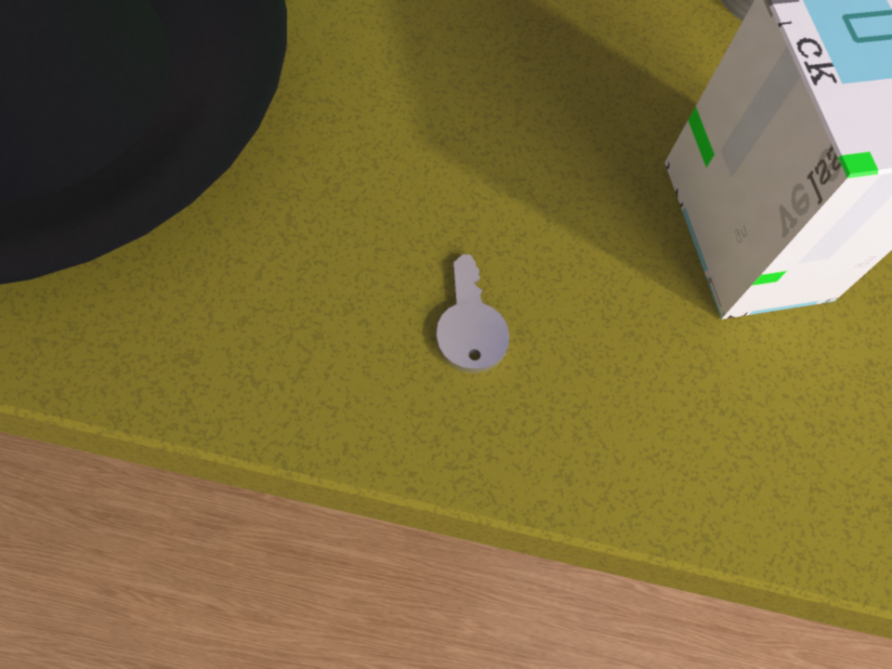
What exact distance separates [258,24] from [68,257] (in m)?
0.11

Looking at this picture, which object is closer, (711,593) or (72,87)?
(711,593)

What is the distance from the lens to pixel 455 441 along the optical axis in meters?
0.28

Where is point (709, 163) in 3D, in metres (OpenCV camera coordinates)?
(0.087, -0.056, 0.299)

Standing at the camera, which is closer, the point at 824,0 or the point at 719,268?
the point at 824,0

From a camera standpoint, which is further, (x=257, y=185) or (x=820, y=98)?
(x=257, y=185)

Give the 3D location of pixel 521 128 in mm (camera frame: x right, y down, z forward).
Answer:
(28, -76, 332)

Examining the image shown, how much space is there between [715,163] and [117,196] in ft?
0.64

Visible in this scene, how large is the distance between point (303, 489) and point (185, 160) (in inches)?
4.44

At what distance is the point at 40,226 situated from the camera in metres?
0.28

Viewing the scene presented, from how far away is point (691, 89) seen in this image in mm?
348

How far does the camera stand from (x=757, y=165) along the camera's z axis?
0.27 m

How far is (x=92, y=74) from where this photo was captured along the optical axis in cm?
31.8

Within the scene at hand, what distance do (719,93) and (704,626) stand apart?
106.1 centimetres

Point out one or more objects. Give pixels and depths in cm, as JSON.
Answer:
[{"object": "key", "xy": [470, 324], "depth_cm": 29.3}]

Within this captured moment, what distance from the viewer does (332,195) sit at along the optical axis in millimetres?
312

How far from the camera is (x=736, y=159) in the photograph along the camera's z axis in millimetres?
282

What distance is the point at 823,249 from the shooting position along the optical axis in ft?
0.89
